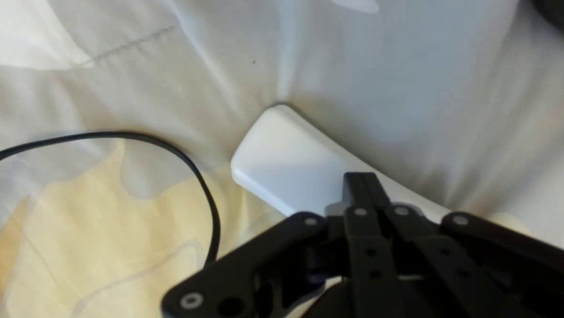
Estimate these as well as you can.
* **camera depth of the point at x=60, y=253:** 187 mm
* **measured depth of the point at x=390, y=37:** 175 mm
* **the point at x=382, y=114 camera depth:** 184 mm
